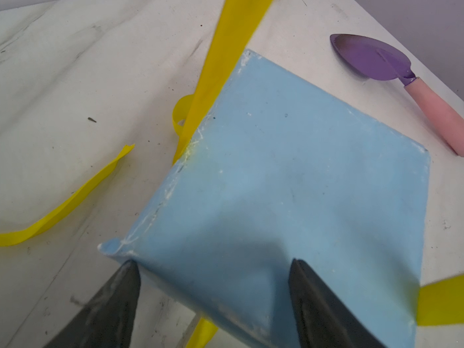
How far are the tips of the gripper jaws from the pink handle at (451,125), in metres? About 0.321 metres
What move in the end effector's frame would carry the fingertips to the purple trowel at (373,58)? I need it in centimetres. Right 19.4 centimetres, up 5.5 centimetres, forward 23.2 centimetres
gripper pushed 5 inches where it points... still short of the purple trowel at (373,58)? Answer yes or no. Yes
